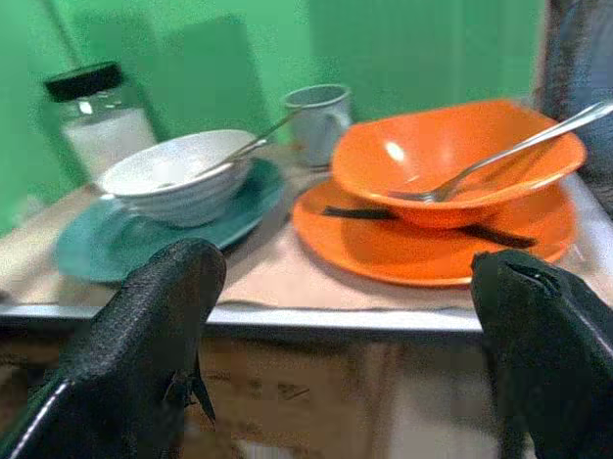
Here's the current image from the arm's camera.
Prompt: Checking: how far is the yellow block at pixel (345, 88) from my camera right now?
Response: No yellow block visible.

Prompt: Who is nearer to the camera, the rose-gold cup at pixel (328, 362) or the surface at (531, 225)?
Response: Not in this picture.

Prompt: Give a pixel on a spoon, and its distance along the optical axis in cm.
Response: (250, 146), 37.5 cm

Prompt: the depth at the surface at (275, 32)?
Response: 48.5 cm.

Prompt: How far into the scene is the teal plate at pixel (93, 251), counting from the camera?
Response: 38.0 cm.

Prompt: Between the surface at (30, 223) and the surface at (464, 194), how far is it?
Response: 50.8 cm.

